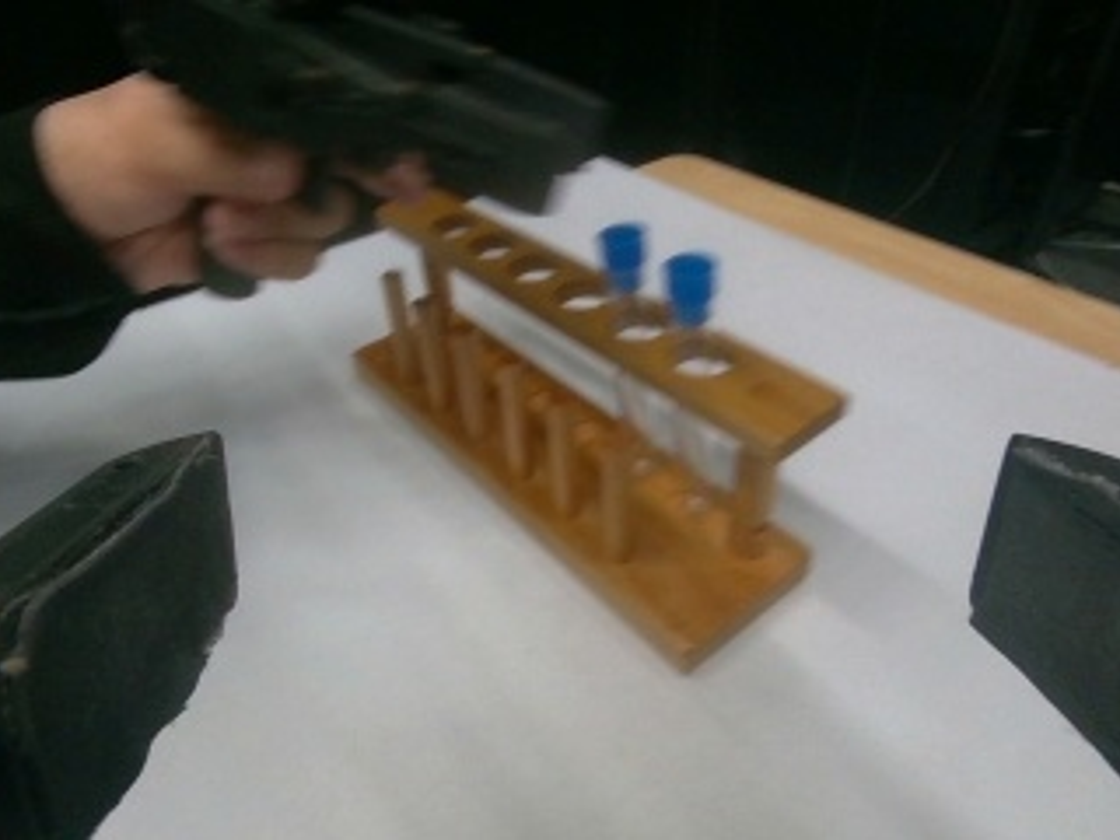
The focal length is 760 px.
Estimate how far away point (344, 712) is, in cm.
25.7
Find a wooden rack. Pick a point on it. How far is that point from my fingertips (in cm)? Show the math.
Where the fingertips would meet: pixel (583, 477), depth ≈ 11.2 cm
Wooden rack: pixel (670, 540), depth ≈ 28.7 cm
Ahead = object depth − fingertip depth = 28.7 − 11.2 = 17.5 cm
Right of the fingertips ≈ 4.7 cm
Down from the fingertips ≈ 3.7 cm
Total distance = √(ahead² + right² + down²) = √(17.5² + 4.7² + 3.7²) = 18.5 cm
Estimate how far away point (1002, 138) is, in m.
1.410
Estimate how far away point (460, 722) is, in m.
0.251
